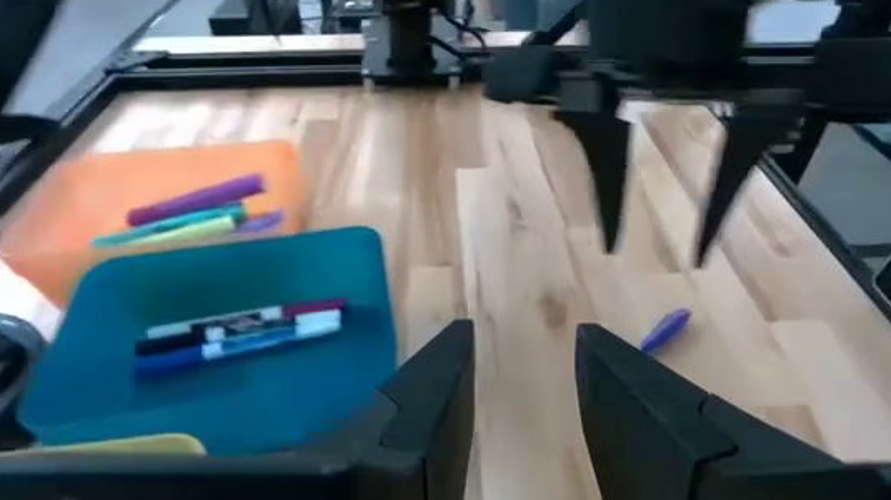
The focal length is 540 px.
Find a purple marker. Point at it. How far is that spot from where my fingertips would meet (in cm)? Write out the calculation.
Where the fingertips would meet: at (534, 350), depth ≈ 11.0 cm
Purple marker: at (238, 187), depth ≈ 45.9 cm
Ahead = object depth − fingertip depth = 45.9 − 11.0 = 34.9 cm
Right of the fingertips ≈ -22.0 cm
Down from the fingertips ≈ -7.8 cm
Total distance = √(ahead² + right² + down²) = √(34.9² + (-22.0)² + (-7.8)²) = 42.0 cm
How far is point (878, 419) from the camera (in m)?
0.340
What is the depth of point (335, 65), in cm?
71.2
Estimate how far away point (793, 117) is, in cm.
22.1
